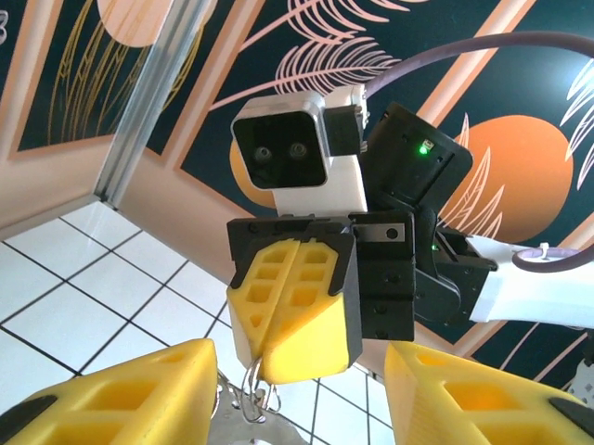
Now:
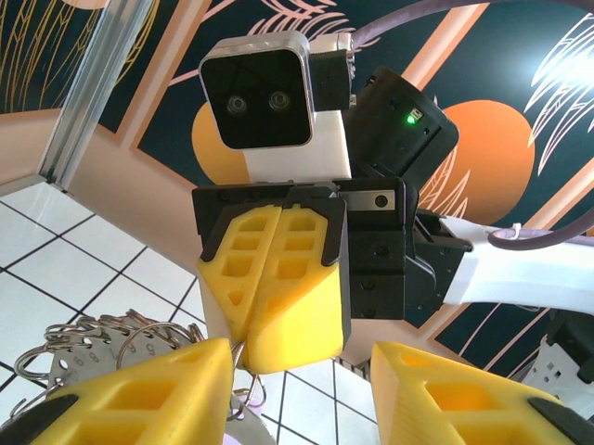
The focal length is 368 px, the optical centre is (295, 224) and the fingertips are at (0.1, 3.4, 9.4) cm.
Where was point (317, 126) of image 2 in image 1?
[334, 168]
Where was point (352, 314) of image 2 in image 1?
[363, 335]
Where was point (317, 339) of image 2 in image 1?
[324, 357]
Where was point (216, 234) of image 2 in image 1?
[244, 264]
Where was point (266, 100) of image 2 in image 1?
[287, 150]
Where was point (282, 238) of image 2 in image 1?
[298, 270]
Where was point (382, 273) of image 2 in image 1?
[393, 298]
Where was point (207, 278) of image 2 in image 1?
[234, 303]
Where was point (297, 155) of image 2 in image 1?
[317, 192]
